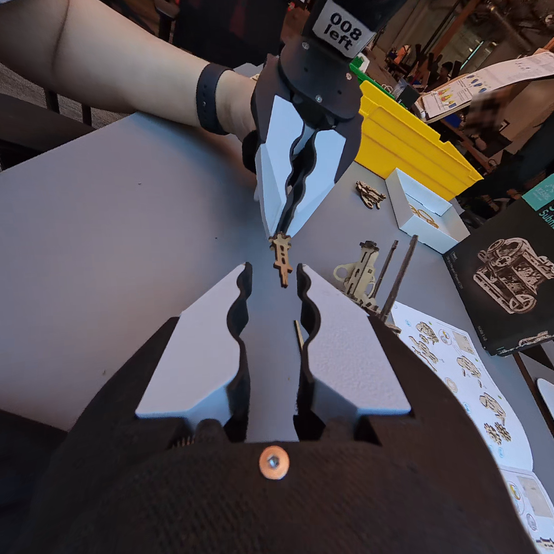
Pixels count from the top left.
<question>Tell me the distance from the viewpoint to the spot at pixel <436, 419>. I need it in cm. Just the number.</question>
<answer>6.0</answer>
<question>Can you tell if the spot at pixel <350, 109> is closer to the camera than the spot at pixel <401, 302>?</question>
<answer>Yep</answer>
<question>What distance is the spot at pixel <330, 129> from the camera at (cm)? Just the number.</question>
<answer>20.3</answer>
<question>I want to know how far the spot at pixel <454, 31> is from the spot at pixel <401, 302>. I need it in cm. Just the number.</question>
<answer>724.7</answer>
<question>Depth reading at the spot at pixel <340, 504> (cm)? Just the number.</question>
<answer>4.3</answer>
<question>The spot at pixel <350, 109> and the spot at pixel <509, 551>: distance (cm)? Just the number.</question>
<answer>24.3</answer>
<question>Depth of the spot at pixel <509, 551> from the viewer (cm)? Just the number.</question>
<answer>4.1</answer>
